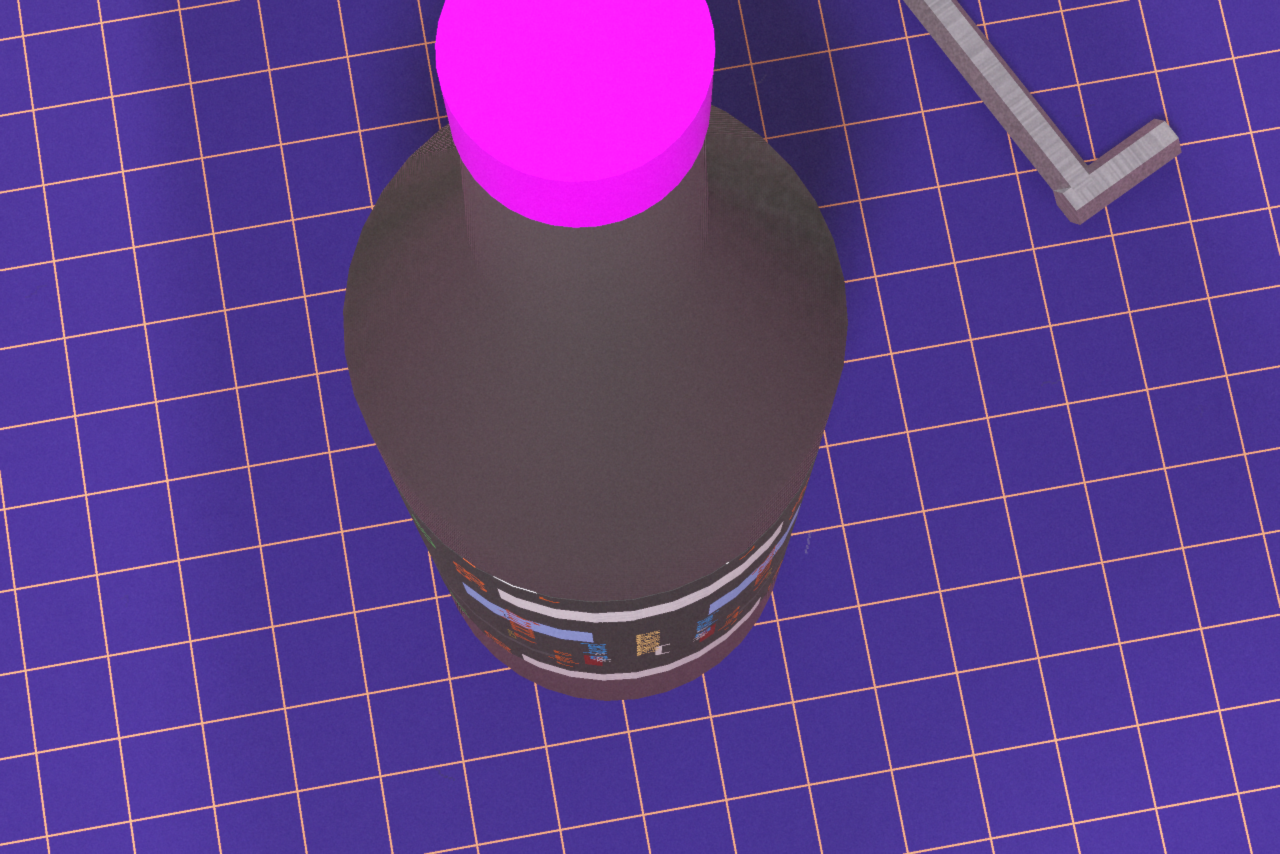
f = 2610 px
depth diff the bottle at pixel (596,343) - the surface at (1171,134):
-244 millimeters.
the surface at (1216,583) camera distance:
571 millimeters.
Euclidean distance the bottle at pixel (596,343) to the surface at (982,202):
266 millimeters.
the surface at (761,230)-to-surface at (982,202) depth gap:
228 millimeters.
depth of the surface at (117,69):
596 millimeters.
